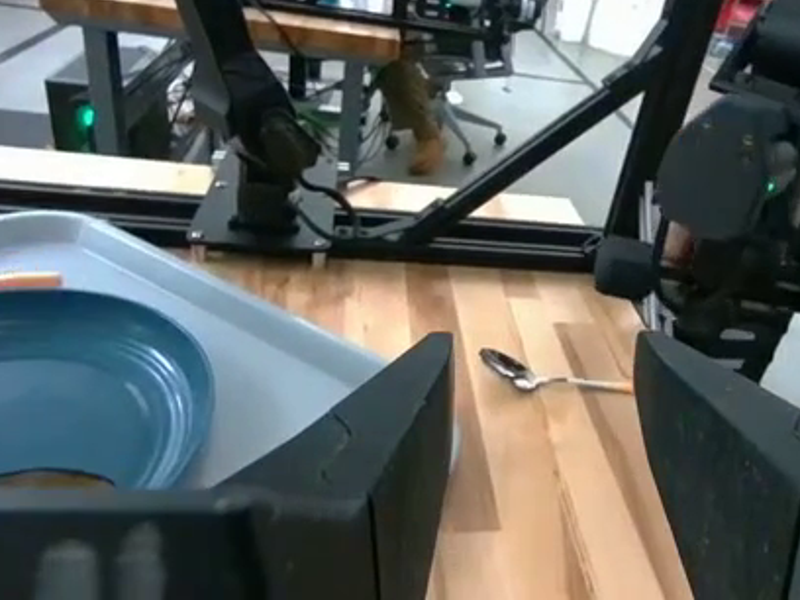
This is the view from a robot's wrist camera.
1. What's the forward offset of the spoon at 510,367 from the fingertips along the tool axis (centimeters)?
35.4 centimeters more.
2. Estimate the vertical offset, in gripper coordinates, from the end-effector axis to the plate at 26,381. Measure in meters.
Go 0.165 meters down.
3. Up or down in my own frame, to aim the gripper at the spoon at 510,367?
Move the gripper down.
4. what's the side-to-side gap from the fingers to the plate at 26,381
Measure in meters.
Close to 0.319 meters left.
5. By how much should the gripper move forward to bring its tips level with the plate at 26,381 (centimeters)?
Around 26.1 centimeters to go.
